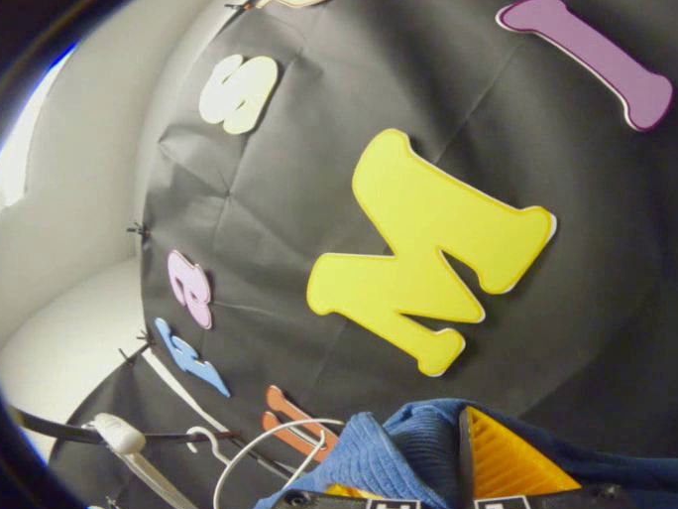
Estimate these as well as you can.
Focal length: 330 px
the spot at 662,102 range from camera = 22 centimetres.
distance the spot at 557,57 to the spot at 664,146 = 22 centimetres.
Distance (the spot at 439,197, the spot at 662,102) = 39 centimetres.
closest between the spot at 416,126 and the spot at 514,161 = The spot at 514,161.
the spot at 571,319 → the spot at 514,161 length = 28 centimetres.
depth to the spot at 557,57 = 29 centimetres.
lens-to-spot at 571,319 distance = 36 centimetres.
